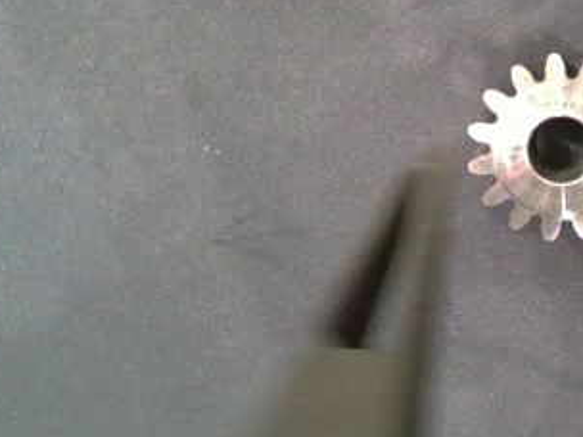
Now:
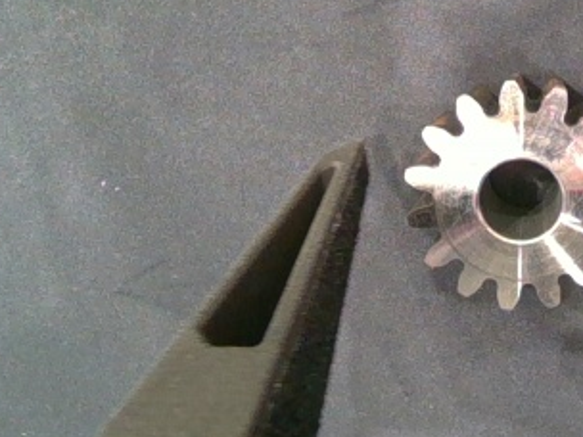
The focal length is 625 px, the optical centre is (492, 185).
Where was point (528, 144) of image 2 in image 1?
[568, 104]
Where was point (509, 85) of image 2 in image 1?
[553, 57]
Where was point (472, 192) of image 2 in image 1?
[523, 144]
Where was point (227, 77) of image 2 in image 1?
[314, 58]
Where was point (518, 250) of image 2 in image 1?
[559, 190]
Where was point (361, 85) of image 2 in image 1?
[425, 64]
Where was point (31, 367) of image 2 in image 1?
[136, 307]
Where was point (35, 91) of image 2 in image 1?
[153, 70]
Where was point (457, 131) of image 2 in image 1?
[511, 93]
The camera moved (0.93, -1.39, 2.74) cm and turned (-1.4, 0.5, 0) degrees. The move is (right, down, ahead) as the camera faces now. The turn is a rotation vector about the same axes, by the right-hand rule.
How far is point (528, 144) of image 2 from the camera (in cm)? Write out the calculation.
Same point in image 1: (568, 104)
Lens distortion: small
Without the rotation = (568, 104) rotated by (1.4, -0.5, 0) degrees = (563, 89)
Disparity in y = 89 - 144 = -55 px
Pixels from centre = 89 - 185 = -96 px
Depth = (focal length * move down - pixels from centre * move ahead) / disparity = (625 * (-1.39) - (-96) * 2.74) / (-55) = (-868.75 - (-263.04)) / (-55) = -605.71 / (-55) = 11.0 cm
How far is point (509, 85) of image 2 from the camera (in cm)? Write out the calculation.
Same point in image 1: (553, 57)
Lens distortion: small
Without the rotation = (553, 57) rotated by (1.4, -0.5, 0) degrees = (548, 41)
Disparity in y = 41 - 85 = -44 px
Pixels from centre = 41 - 185 = -144 px
Depth = (focal length * move down - pixels from centre * move ahead) / disparity = (625 * (-1.39) - (-144) * 2.74) / (-44) = (-868.75 - (-394.56)) / (-44) = -474.19 / (-44) = 10.8 cm
